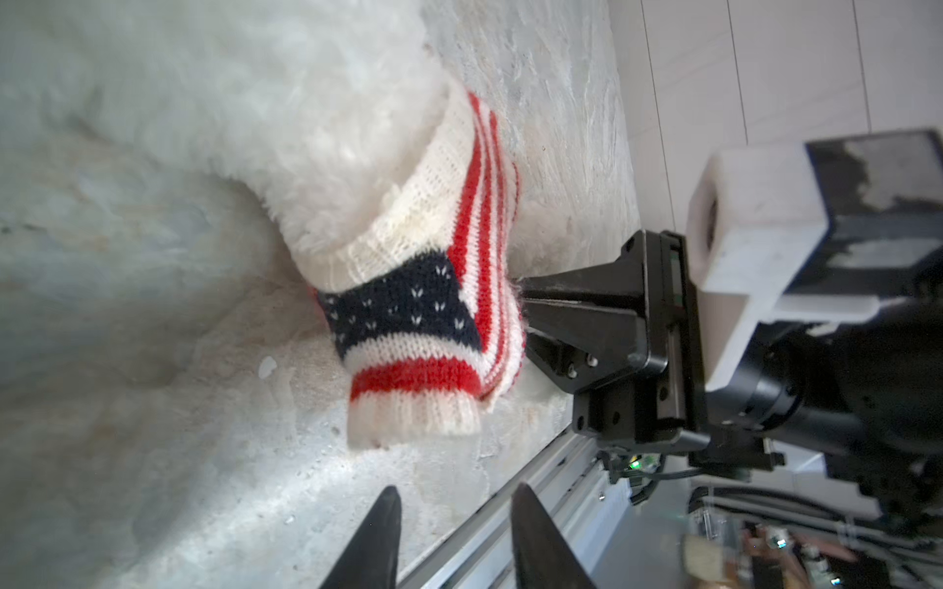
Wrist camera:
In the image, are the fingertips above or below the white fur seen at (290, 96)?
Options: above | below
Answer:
below
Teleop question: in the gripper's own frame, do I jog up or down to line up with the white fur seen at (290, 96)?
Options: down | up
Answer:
up
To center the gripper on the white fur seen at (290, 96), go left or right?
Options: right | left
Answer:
left
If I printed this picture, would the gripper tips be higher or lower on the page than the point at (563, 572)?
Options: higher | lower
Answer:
higher
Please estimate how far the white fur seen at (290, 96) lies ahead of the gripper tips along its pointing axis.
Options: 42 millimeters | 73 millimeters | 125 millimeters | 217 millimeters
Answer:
42 millimeters
